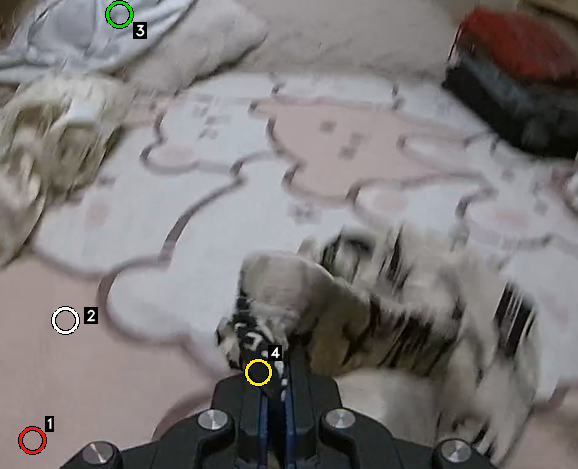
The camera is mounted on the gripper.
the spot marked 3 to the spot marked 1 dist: 0.682 m
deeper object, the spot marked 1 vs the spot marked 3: The spot marked 3
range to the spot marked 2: 0.250 m
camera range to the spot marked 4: 0.097 m
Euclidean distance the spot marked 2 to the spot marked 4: 0.229 m
